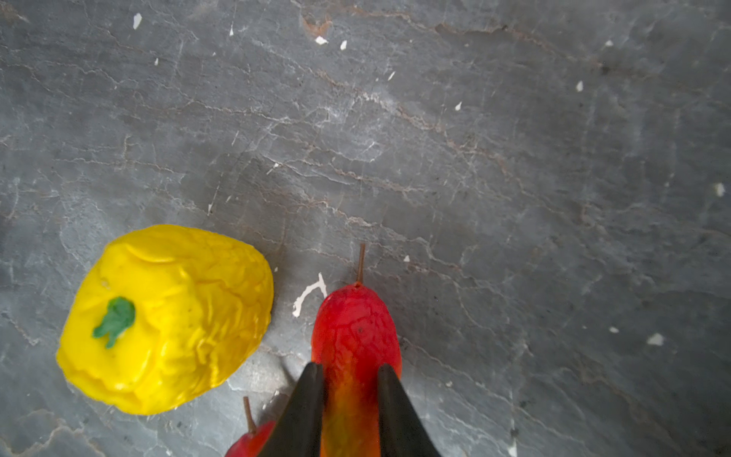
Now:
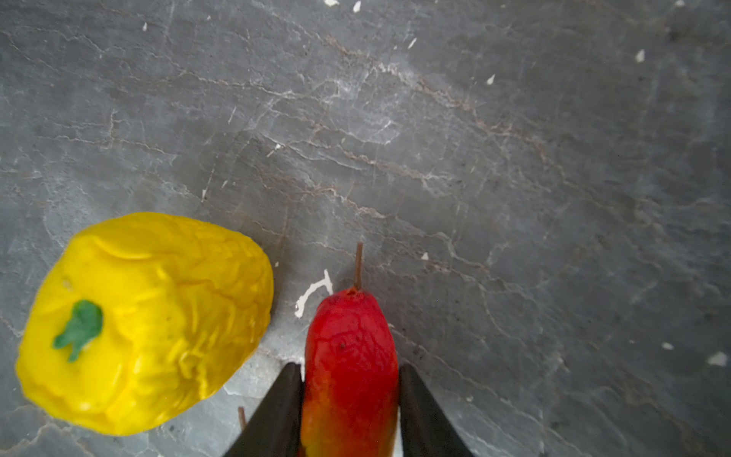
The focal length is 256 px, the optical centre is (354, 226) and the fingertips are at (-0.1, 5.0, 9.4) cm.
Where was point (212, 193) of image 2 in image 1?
[217, 207]
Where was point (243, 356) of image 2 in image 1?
[248, 349]
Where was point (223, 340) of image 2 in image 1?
[232, 332]
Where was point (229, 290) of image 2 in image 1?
[237, 288]
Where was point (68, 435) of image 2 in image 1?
[80, 436]
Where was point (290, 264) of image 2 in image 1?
[288, 269]
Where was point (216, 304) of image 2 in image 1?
[227, 300]
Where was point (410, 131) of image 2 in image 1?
[391, 150]
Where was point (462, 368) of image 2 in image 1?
[441, 357]
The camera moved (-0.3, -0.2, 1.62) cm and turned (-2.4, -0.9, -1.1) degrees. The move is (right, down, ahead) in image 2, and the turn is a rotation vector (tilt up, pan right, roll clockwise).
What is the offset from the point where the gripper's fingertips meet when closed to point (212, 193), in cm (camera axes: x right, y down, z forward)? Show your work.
Same point in image 1: (217, 207)
Lens distortion: small
With the camera's turn undone = (217, 207) rotated by (2.4, 0.9, 1.1) degrees = (222, 194)
Disparity in x = 222 - 212 = 10 px
Pixels from centre = 222 - 354 = -132 px
Depth = (focal length * move right - pixels from centre * move ahead) / disparity = (256 * (-0.3) - (-132) * 1.62) / 10 = (-76.8 - (-213.84)) / 10 = 137.04 / 10 = 13.7 cm
Right of the camera = (x - centre x) * depth / focal length = (212 - 354) * 13.7 / 256 = -7.6 cm
Down from the camera = (y - centre y) * depth / focal length = (193 - 226) * 13.7 / 256 = -1.8 cm
From the fingertips = (right, down, depth) - fingertips = (-7.6, -1.8, 13.7) - (-0.1, 5.0, 9.4) = (-7.5, -6.8, 4.3) cm
Would closing now pinch that exact spot? no
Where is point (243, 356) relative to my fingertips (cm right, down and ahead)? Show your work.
Same point in image 1: (248, 349)
Lens distortion: small
With the camera's turn undone = (248, 349) rotated by (2.4, 0.9, 1.1) degrees = (252, 333)
Disparity in y = 333 - 356 = -23 px
Pixels from centre = 333 - 226 = 107 px
Depth = (focal length * move down - pixels from centre * move ahead) / disparity = (256 * (-0.2) - 107 * 1.62) / (-23) = (-51.2 - 173.34) / (-23) = -224.54 / (-23) = 9.8 cm
Right of the camera ~ -4.2 cm
Down from the camera ~ 4.6 cm
From the fingertips = (right, down, depth) - fingertips = (-4.2, 4.6, 9.8) - (-0.1, 5.0, 9.4) = (-4.1, -0.4, 0.4) cm
Would closing now pinch that exact spot? maybe
